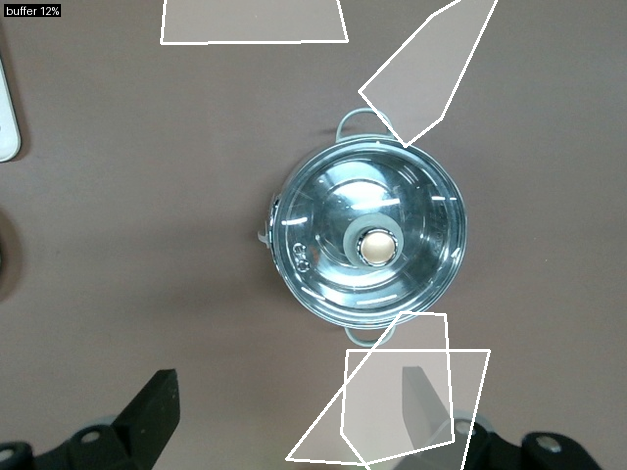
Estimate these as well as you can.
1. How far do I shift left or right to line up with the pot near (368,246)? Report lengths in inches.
Close to 2.8 inches to the right.
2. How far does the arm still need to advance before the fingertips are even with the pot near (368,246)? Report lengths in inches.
About 10.2 inches, forward only.
